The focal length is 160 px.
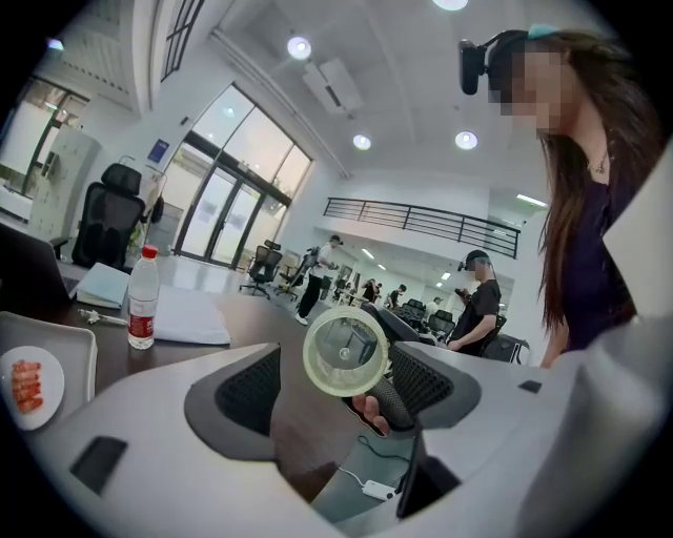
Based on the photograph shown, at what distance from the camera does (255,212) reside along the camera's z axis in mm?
3900

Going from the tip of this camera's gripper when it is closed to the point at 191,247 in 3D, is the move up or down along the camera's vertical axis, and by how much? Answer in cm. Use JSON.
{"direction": "up", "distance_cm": 48.2}

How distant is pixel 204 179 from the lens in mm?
2626

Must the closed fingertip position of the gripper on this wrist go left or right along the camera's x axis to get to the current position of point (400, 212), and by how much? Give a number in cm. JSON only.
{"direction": "right", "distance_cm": 175.1}

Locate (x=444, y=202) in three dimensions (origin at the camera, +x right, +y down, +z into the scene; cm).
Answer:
(286.7, -174.2, 369.4)

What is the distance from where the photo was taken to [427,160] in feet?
12.376

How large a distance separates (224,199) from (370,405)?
4499 mm

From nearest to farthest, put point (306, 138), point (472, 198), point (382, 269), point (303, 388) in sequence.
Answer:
point (303, 388) < point (472, 198) < point (306, 138) < point (382, 269)

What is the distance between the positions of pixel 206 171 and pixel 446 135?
577.5 cm

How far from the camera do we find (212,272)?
9.485 feet

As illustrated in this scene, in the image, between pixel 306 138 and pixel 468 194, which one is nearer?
pixel 468 194

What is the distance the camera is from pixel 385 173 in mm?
4765

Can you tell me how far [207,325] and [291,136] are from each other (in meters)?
5.332

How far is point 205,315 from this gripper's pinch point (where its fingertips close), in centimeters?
56.2

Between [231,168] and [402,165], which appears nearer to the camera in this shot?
[231,168]

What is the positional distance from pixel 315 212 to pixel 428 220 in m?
3.524

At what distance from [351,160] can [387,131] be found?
1.750 m

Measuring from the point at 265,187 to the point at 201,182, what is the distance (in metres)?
1.662

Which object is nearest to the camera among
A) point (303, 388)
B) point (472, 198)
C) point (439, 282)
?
point (303, 388)

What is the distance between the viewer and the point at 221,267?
3.519 metres

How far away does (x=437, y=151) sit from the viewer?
3.379 metres

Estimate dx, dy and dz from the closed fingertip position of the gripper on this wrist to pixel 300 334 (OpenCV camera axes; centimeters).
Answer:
(-17.5, 24.4, 53.6)

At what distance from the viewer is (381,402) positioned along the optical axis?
0.115 metres

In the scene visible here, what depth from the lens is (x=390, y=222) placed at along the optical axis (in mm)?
4349

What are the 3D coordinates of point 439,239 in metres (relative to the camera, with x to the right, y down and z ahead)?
(2.583, -0.699, 3.678)

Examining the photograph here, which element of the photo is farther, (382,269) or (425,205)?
(382,269)

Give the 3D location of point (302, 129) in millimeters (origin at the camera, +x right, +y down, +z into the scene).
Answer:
(-1088, -4077, 3817)
